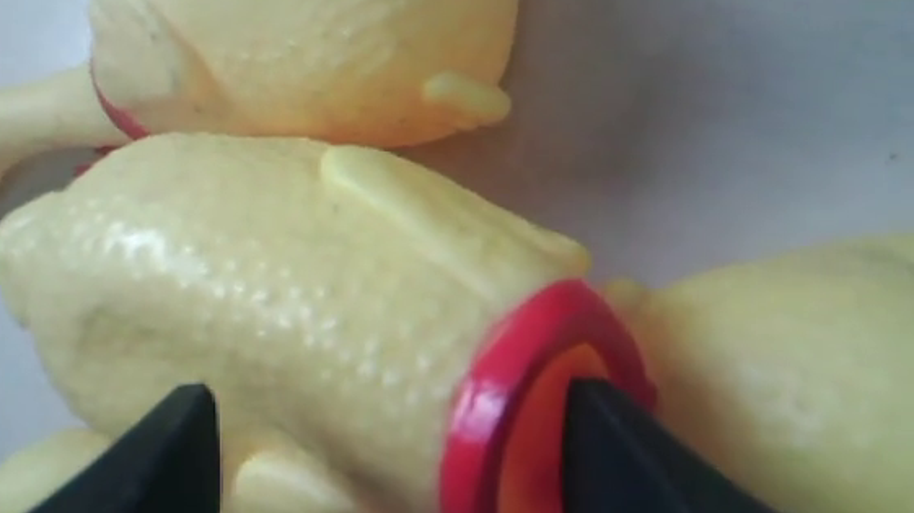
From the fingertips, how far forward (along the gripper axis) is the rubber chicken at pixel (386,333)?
1.0 cm
